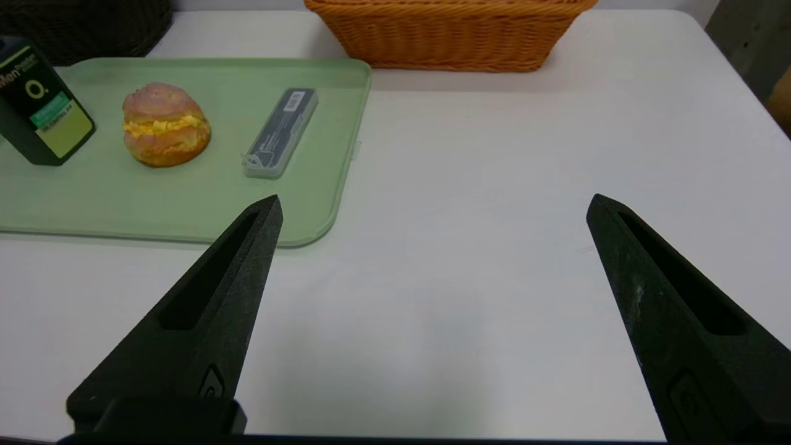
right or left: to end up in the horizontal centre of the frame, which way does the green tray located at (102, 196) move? Right.
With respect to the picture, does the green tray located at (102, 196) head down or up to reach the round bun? Up.
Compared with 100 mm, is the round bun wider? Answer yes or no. No.
